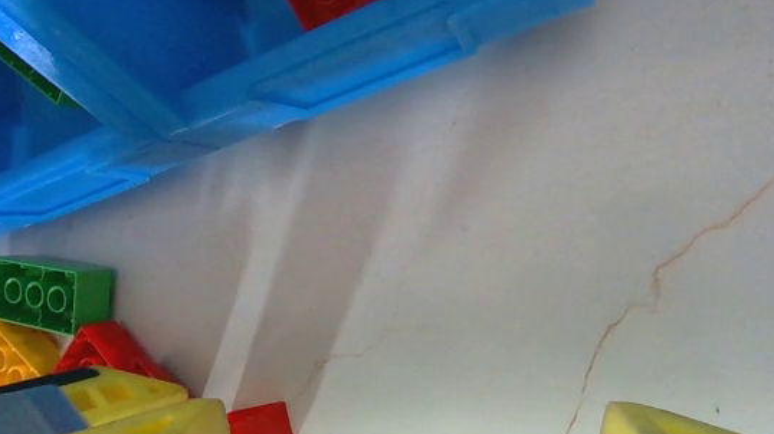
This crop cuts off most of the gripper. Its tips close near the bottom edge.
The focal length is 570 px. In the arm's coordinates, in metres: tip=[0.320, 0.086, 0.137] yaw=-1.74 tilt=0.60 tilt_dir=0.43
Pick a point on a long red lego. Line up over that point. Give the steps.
Long red lego: at (261, 430)
Spot straight below the gripper: (532, 322)
Offset right in the image ≈ -0.108 m
Offset up in the image ≈ -0.050 m
Image right, in the arm's axes = (cos(yaw), sin(yaw)) = (cos(-1.74), sin(-1.74)) = (-0.168, -0.986)
Image up, in the arm's axes = (-sin(yaw), cos(yaw)) = (0.986, -0.168)
Move = offset right × image right + offset up × image up = -0.108 × (-0.168, -0.986) + (-0.050) × (0.986, -0.168) = (-0.031, 0.115) m
New position = tip + move = (0.320, 0.086) + (-0.031, 0.115) = (0.289, 0.201) m
Length of the move = √((-0.031)² + 0.115²) = 0.119 m
Lined up to begin with (within 0.02 m)? 0.119 ≥ 0.02, so no
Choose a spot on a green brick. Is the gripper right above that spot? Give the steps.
Green brick: at (56, 296)
Spot straight below the gripper: (532, 322)
Offset right in the image ≈ -0.228 m
Offset up in the image ≈ 0.000 m
Image right, in the arm's axes = (cos(yaw), sin(yaw)) = (cos(-1.74), sin(-1.74)) = (-0.168, -0.986)
Image up, in the arm's axes = (-sin(yaw), cos(yaw)) = (0.986, -0.168)
Move = offset right × image right + offset up × image up = -0.228 × (-0.168, -0.986) + 0.000 × (0.986, -0.168) = (0.038, 0.225) m
New position = tip + move = (0.320, 0.086) + (0.038, 0.225) = (0.358, 0.311) m
Length of the move = √(0.038² + 0.225²) = 0.228 m
Lined up (within 0.02 m)? 0.228 ≥ 0.02, so no
